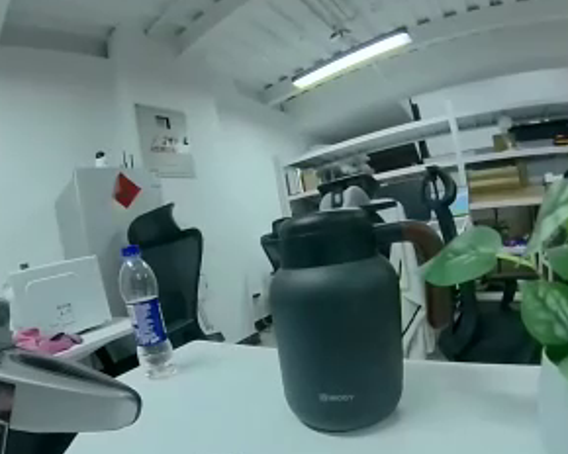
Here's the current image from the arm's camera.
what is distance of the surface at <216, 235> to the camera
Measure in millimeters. Roughly 2503 millimeters from the viewpoint.
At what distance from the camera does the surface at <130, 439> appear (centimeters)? The depth is 25.4 centimeters.
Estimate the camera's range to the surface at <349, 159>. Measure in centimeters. It's roughly 406.0 centimeters from the lens.
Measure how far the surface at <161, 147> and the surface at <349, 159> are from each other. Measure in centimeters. Straight line: 259.3 centimeters.
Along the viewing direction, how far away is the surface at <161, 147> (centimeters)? Roughly 219.2 centimeters from the viewpoint.
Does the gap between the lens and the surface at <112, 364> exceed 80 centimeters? Yes.
